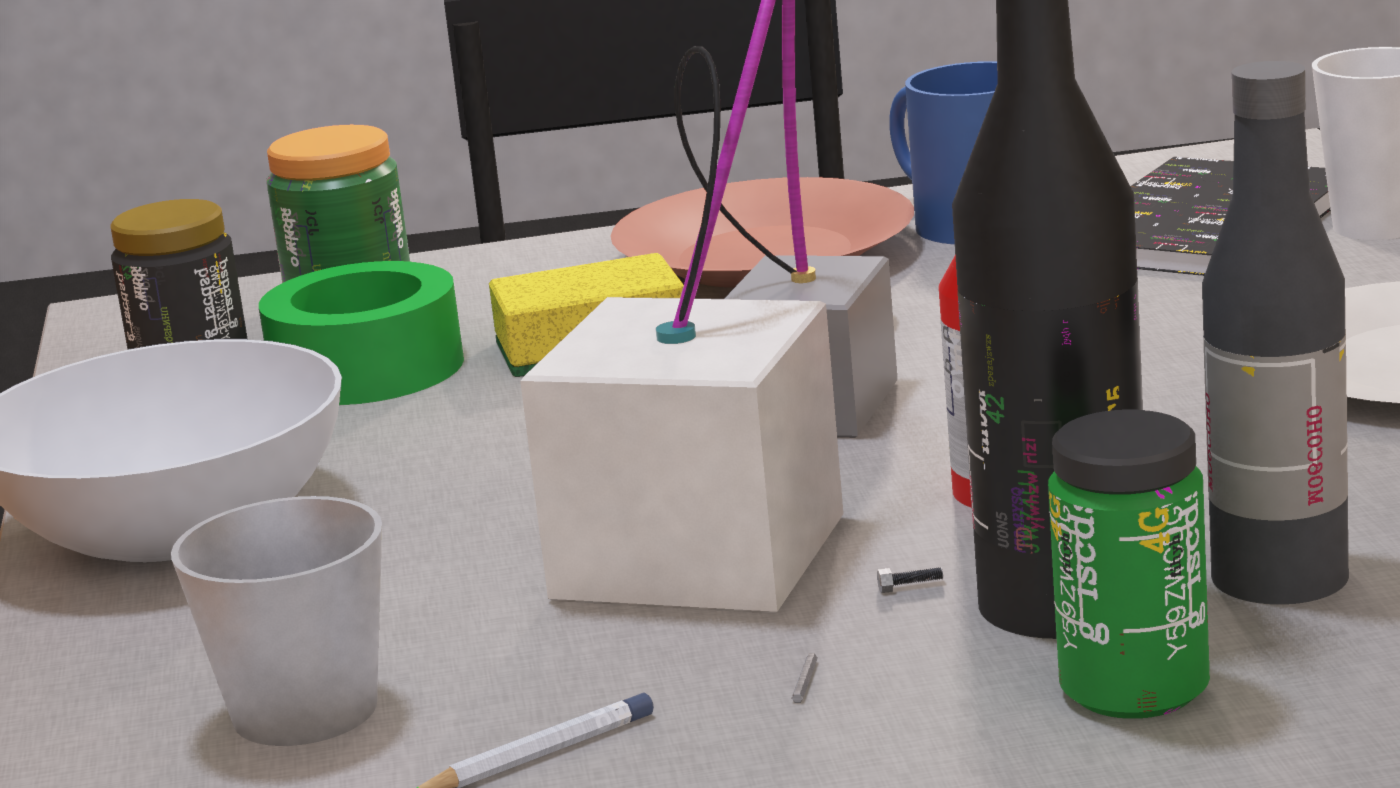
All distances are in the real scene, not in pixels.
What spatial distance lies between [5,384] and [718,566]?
11.359 feet

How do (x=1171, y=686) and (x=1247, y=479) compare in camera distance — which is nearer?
(x=1171, y=686)

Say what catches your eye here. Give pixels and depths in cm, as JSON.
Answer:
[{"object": "jar", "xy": [176, 274], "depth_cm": 151.8}, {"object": "bowl", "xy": [160, 430], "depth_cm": 144.3}]

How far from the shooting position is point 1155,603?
107.3 cm

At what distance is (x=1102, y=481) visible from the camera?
1060 mm

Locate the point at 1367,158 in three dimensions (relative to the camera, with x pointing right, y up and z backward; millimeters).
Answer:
(395, 139, -1608)

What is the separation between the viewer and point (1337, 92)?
1.600 m

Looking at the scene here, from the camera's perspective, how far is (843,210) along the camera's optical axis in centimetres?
175.0

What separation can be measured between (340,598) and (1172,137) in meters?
4.184

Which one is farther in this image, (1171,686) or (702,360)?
(702,360)

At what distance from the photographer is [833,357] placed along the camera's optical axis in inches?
54.97

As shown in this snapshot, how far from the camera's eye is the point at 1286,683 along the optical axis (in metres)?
1.113

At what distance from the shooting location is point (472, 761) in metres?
1.098

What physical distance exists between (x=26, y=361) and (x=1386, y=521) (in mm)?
3638

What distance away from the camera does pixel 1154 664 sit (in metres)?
1.082

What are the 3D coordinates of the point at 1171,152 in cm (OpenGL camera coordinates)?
(32.0, 16.4, -184.3)

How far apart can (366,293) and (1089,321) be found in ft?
1.983

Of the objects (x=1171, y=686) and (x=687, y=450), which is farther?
(x=687, y=450)
